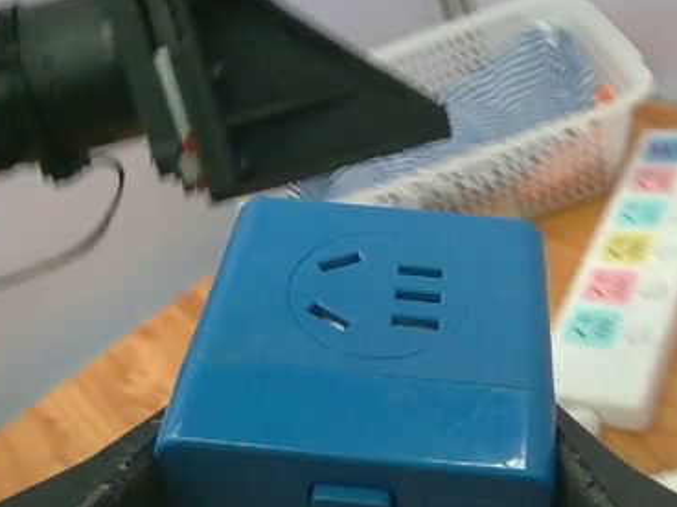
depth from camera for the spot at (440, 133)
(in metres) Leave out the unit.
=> 0.271
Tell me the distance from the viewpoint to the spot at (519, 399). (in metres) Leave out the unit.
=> 0.114
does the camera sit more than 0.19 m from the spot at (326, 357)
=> no
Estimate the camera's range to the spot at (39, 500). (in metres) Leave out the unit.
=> 0.096
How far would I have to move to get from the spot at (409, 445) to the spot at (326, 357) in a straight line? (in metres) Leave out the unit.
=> 0.020
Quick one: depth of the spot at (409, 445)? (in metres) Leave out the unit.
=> 0.109
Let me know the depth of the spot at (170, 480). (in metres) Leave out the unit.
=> 0.116
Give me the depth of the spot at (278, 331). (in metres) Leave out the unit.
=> 0.124
